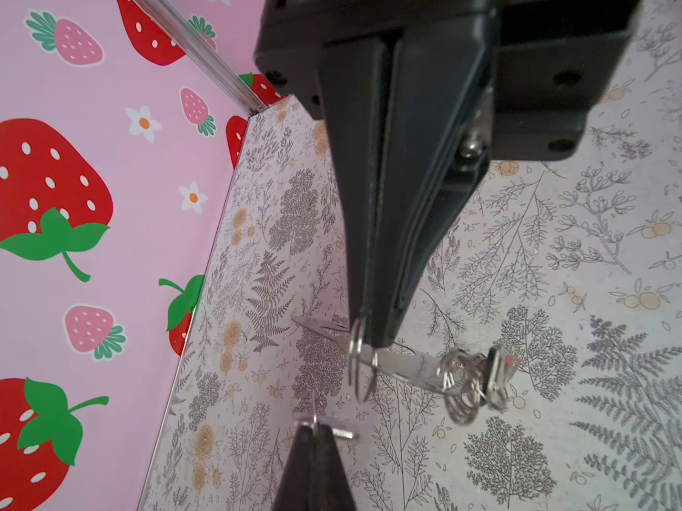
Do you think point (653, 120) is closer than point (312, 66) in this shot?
No

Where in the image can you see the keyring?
[360, 366]

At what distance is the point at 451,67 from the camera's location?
0.078m

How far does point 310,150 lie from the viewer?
1.870 feet

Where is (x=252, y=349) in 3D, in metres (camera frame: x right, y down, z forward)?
(-0.134, 0.132, 0.467)

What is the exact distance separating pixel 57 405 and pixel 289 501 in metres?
0.557

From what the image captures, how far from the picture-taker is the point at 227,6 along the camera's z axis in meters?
0.585

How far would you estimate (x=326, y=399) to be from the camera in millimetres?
376

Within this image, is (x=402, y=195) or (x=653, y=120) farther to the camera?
(x=653, y=120)

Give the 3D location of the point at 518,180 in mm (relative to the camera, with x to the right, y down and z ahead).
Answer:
(186, -74, 356)

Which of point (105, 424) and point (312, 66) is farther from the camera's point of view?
point (105, 424)

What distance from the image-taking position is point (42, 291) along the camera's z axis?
1.383ft

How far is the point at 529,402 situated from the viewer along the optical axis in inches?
11.09

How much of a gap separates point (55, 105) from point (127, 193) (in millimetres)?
148

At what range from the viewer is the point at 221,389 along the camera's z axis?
470 millimetres

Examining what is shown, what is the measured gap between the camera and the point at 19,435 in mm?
388

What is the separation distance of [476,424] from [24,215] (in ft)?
1.990

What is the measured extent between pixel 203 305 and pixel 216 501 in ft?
0.941
